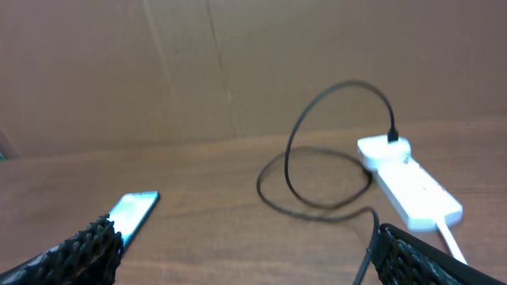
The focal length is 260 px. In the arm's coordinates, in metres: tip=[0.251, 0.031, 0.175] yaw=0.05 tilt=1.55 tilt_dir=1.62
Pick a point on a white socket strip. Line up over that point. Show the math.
White socket strip: pixel (408, 181)
Spot straight below the gripper: below the picture
Error right in the picture ≈ 0.187 m
Error up in the picture ≈ 0.218 m
Picture right, in the arm's axes = (cos(yaw), sin(yaw)) = (cos(0.05), sin(0.05)) = (0.999, 0.050)
Picture up, in the arm's axes = (-sin(yaw), cos(yaw)) = (-0.050, 0.999)
Move = error right * picture right + error up * picture up = 0.187 * (0.999, 0.050) + 0.218 * (-0.050, 0.999) = (0.176, 0.227) m
New position = tip + move = (0.251, 0.031) + (0.176, 0.227) = (0.427, 0.258) m
Distance to move = sqrt(0.176^2 + 0.227^2) = 0.287 m
Already lined up (within 0.02 m)? 0.287 >= 0.02, so no
